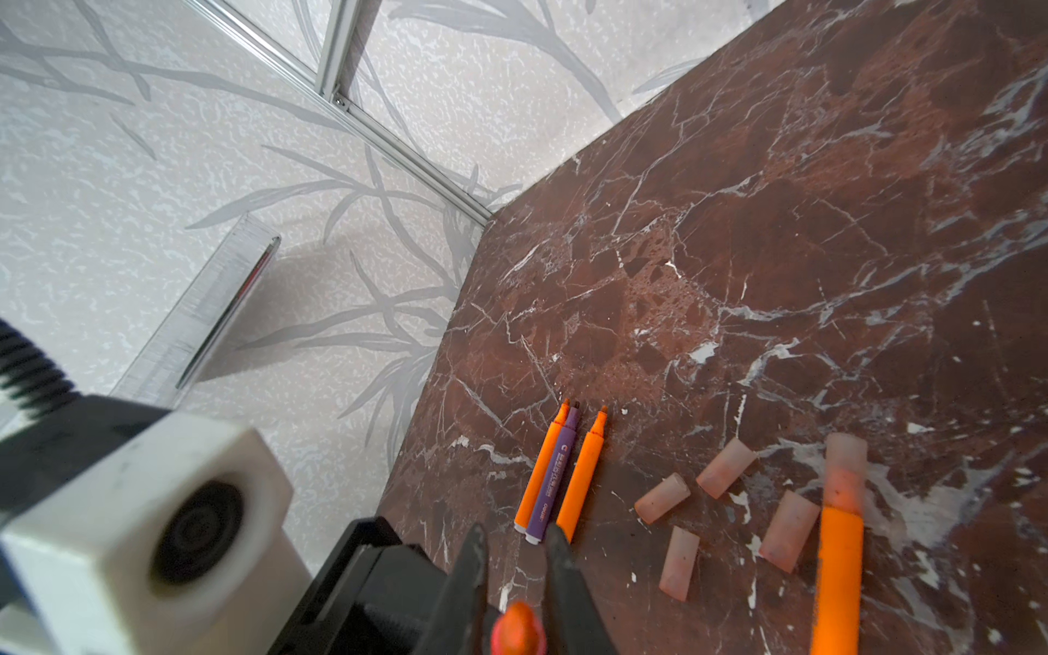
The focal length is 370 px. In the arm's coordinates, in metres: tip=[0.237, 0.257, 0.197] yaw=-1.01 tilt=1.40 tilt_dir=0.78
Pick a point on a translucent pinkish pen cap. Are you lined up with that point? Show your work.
Translucent pinkish pen cap: pixel (846, 448)
Spot straight below the gripper: (815, 635)
Offset right in the image ≈ 0.055 m
Offset up in the image ≈ 0.062 m
Image right, in the arm's axes = (cos(yaw), sin(yaw)) = (cos(-1.01), sin(-1.01)) = (0.532, -0.847)
Image up, in the arm's axes = (-sin(yaw), cos(yaw)) = (0.847, 0.532)
Move = offset right * image right + offset up * image up = 0.055 * (0.532, -0.847) + 0.062 * (0.847, 0.532) = (0.082, -0.014) m
Target = tip + move = (0.237, 0.257) + (0.082, -0.014) = (0.319, 0.243) m
Length of the move = sqrt(0.082^2 + (-0.014)^2) = 0.083 m
Lined up (within 0.02 m)? 0.083 >= 0.02, so no
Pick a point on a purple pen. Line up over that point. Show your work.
Purple pen: pixel (565, 442)
Spot straight below the gripper: (815, 635)
Offset right in the image ≈ -0.124 m
Offset up in the image ≈ 0.149 m
Image right, in the arm's axes = (cos(yaw), sin(yaw)) = (cos(-1.01), sin(-1.01)) = (0.532, -0.847)
Image up, in the arm's axes = (-sin(yaw), cos(yaw)) = (0.847, 0.532)
Move = offset right * image right + offset up * image up = -0.124 * (0.532, -0.847) + 0.149 * (0.847, 0.532) = (0.060, 0.184) m
Target = tip + move = (0.237, 0.257) + (0.060, 0.184) = (0.297, 0.441) m
Length of the move = sqrt(0.060^2 + 0.184^2) = 0.194 m
Already lined up (within 0.02 m)? 0.194 >= 0.02, so no
